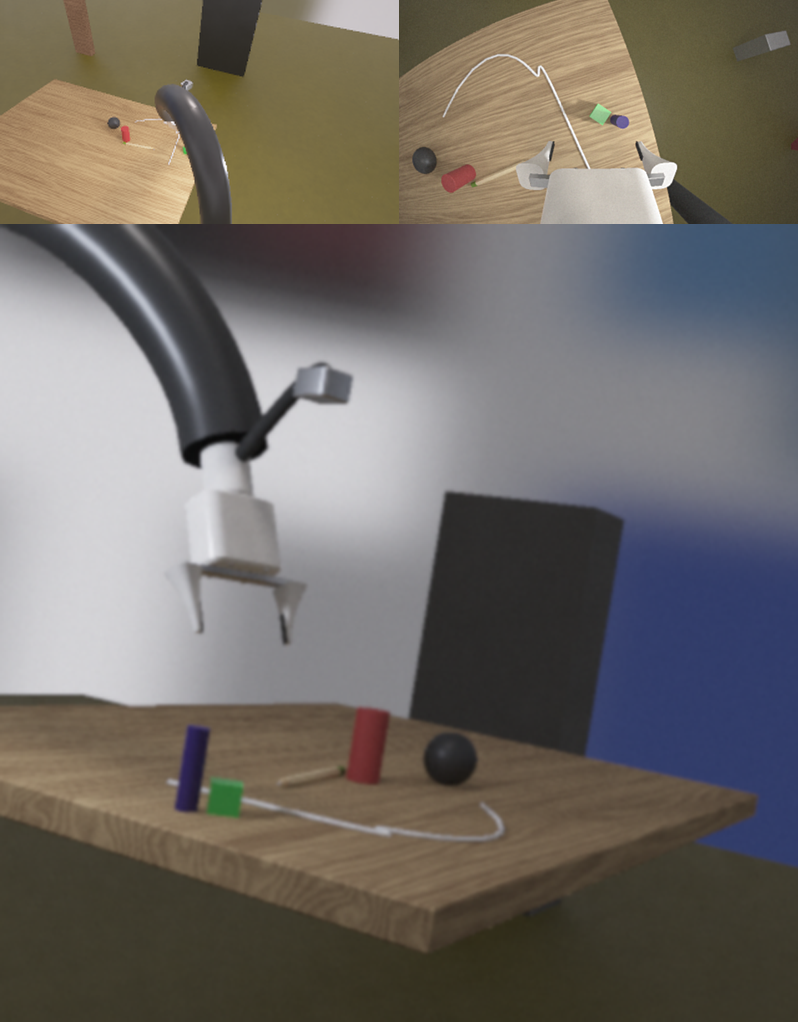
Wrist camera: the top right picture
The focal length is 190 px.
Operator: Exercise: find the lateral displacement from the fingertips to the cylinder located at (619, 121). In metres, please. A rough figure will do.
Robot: 0.04 right
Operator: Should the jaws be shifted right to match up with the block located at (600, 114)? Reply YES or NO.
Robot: YES
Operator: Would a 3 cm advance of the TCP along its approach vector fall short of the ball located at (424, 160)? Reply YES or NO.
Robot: YES
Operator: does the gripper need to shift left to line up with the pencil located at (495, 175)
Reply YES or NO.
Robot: YES
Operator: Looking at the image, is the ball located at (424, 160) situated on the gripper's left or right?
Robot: left
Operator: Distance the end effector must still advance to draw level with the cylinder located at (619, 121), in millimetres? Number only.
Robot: 72
